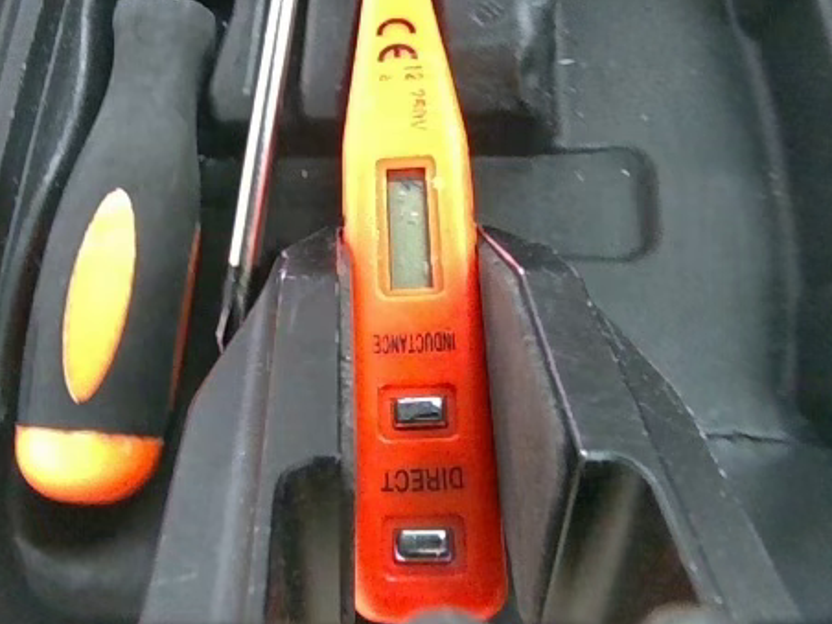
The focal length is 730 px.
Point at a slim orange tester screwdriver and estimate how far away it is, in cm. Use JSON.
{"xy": [422, 326], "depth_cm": 8.7}
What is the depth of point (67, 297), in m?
0.11
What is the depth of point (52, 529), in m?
0.11
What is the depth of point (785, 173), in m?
0.11
